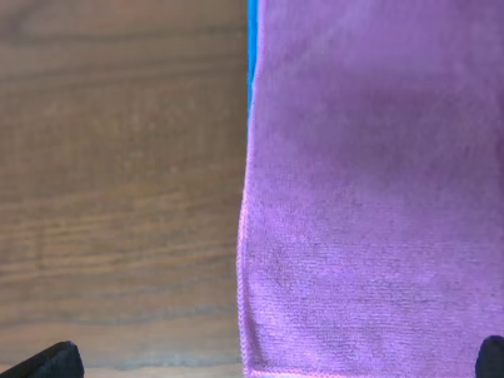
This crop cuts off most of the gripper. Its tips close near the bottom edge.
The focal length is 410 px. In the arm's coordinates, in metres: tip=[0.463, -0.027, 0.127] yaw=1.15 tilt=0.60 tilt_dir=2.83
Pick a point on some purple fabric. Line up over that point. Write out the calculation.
Purple fabric: pixel (459, 205)
Spot straight below the gripper: (288, 328)
Gap right in the image ≈ 0.091 m
Gap up in the image ≈ 0.065 m
Image right, in the arm's axes = (cos(yaw), sin(yaw)) = (cos(1.15), sin(1.15)) = (0.408, 0.913)
Image up, in the arm's axes = (-sin(yaw), cos(yaw)) = (-0.913, 0.408)
Move = gap right × image right + gap up × image up = 0.091 × (0.408, 0.913) + 0.065 × (-0.913, 0.408) = (-0.022, 0.110) m
New position = tip + move = (0.463, -0.027) + (-0.022, 0.110) = (0.441, 0.083) m
Length of the move = √((-0.022)² + 0.110²) = 0.112 m
Lined up before moving (within 0.02 m)? 0.112 ≥ 0.02, so no
